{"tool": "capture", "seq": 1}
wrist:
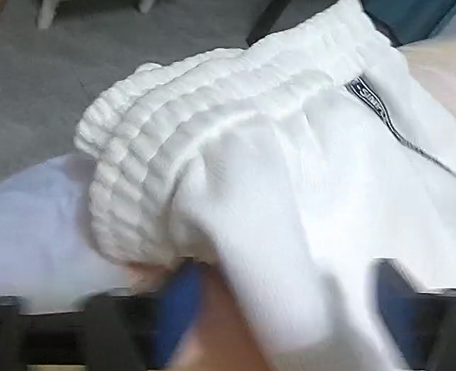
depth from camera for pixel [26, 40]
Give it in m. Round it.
1.1
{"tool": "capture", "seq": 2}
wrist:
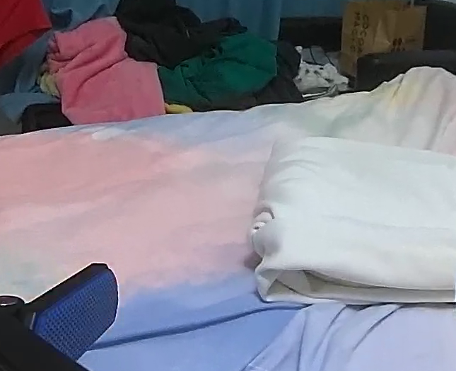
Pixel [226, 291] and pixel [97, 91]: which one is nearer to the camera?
pixel [226, 291]
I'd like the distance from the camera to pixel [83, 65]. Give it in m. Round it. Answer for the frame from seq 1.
1.2
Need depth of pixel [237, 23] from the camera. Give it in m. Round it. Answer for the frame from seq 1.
1.5
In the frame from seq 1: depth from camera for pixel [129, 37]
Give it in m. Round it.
1.3
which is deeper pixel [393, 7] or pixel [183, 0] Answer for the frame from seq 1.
pixel [393, 7]
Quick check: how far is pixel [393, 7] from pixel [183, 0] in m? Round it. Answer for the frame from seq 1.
0.8
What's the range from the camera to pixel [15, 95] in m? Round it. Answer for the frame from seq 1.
1.0
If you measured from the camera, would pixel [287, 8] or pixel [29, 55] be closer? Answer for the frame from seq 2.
pixel [29, 55]
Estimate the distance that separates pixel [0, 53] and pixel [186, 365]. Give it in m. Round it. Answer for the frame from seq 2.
1.3
